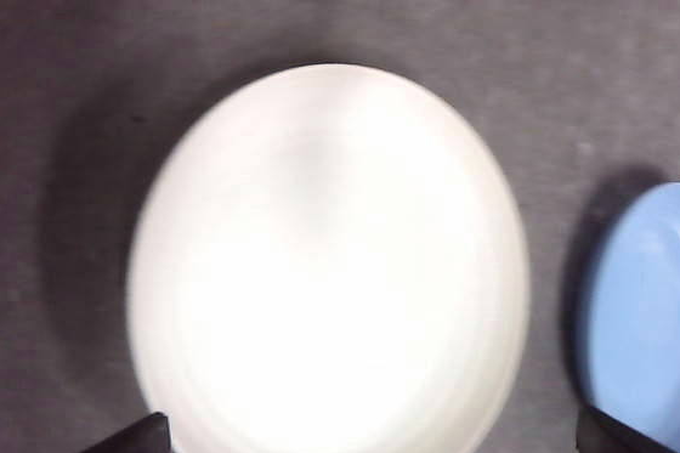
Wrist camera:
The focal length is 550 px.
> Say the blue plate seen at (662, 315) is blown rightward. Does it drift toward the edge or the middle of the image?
the edge
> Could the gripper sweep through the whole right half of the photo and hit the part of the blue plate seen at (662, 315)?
yes
